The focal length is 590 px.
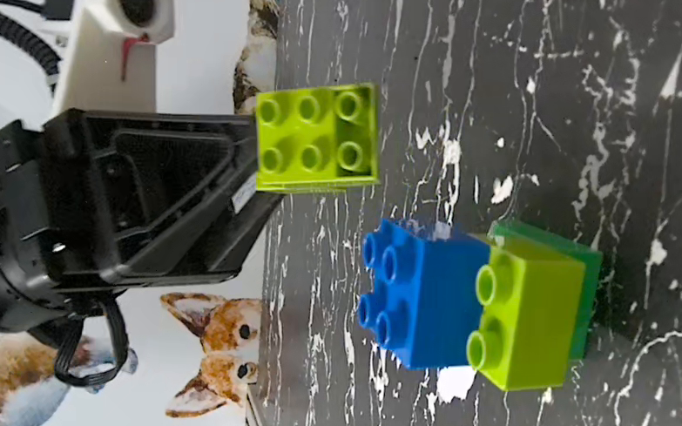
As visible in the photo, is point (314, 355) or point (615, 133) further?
point (314, 355)

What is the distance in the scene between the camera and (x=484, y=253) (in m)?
0.146

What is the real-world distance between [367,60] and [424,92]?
9.7 centimetres

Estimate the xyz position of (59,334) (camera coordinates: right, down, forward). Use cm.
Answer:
(-14.3, 6.4, 35.8)

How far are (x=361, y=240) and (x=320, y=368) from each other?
12.6cm

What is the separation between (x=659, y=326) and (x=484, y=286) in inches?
1.87

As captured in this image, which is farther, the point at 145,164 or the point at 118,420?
the point at 118,420

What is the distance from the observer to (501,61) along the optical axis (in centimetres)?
22.7

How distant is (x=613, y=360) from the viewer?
0.491 feet

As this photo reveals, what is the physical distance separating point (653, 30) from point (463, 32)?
0.117 metres

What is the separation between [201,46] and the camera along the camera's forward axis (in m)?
0.704

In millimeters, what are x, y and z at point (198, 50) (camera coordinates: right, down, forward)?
(-136, -151, 704)

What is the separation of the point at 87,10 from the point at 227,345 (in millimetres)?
494

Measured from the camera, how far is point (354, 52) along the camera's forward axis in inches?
16.17

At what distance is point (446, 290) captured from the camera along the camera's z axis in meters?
0.143

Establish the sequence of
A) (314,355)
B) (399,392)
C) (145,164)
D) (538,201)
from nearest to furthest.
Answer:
(538,201) → (145,164) → (399,392) → (314,355)

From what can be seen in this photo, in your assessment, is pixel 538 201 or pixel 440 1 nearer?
pixel 538 201

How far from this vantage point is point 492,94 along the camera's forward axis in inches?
9.13

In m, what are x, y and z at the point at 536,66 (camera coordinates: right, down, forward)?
(0.068, -0.047, 0.203)

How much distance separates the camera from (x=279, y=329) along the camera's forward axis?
0.599m

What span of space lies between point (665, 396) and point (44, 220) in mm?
229

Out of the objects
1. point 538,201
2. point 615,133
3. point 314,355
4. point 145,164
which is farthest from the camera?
point 314,355

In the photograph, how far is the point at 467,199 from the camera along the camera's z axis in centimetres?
24.5
